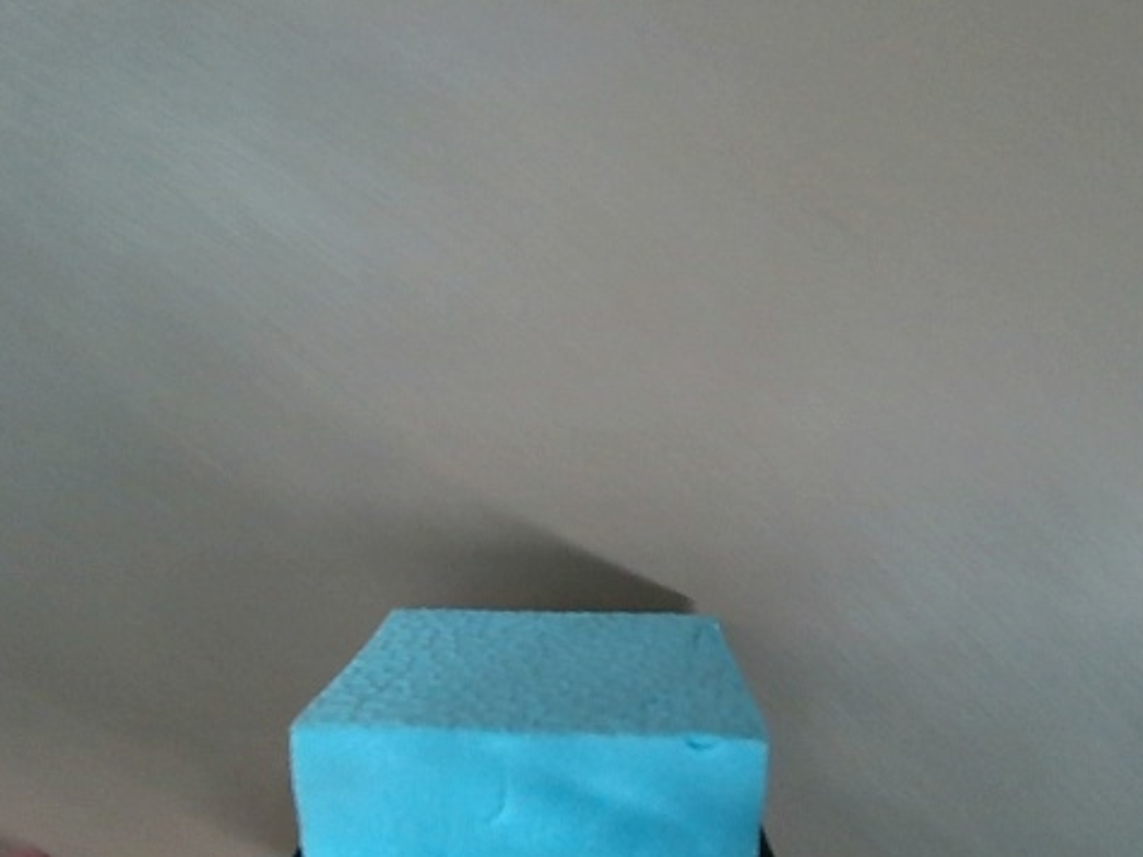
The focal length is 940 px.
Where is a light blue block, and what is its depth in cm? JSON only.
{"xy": [532, 788], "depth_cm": 11.5}
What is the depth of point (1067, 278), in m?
0.168
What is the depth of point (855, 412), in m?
0.171
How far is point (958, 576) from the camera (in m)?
0.175
